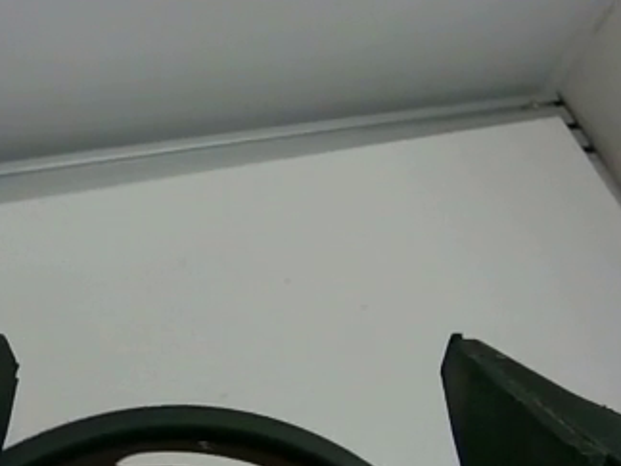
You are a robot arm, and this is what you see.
In this image, the depth of the point at [244, 165] is roughly 60 cm.
The point at [388, 137] appears at a camera distance of 67 cm.
When the point at [535, 33] and the point at [213, 342] are compared by distance to the camera, the closer is the point at [213, 342].
In camera coordinates, the point at [12, 114] has a depth of 53 cm.
Seen from the camera, of the point at [514, 371] and the point at [620, 440] the further one is the point at [514, 371].
The distance separating the point at [388, 137] and the point at [12, 114] is roughly 31 cm.
